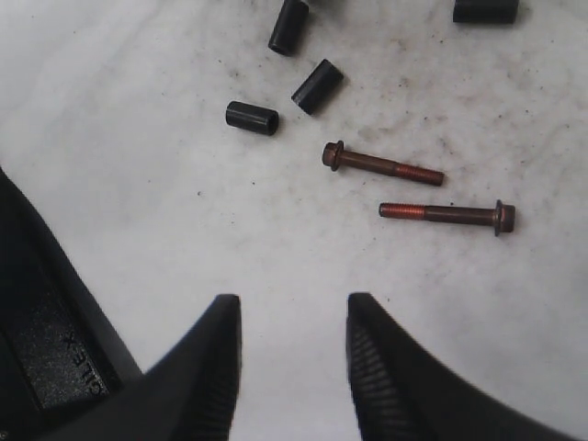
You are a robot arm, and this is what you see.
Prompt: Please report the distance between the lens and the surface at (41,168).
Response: ~39.2 cm.

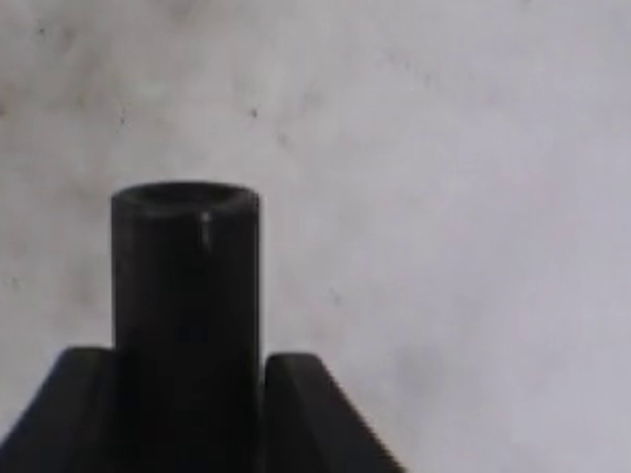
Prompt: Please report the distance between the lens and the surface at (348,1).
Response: ~23.9 cm.

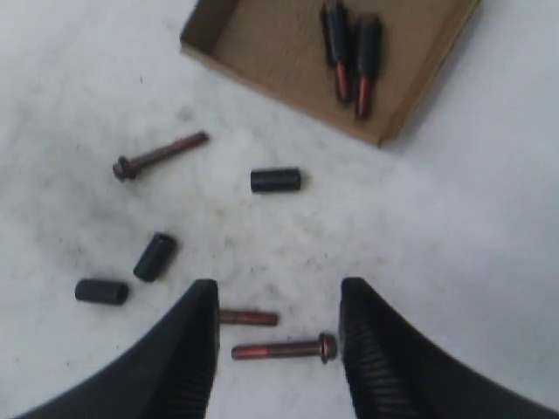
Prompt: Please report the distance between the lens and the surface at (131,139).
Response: ~33.4 cm.

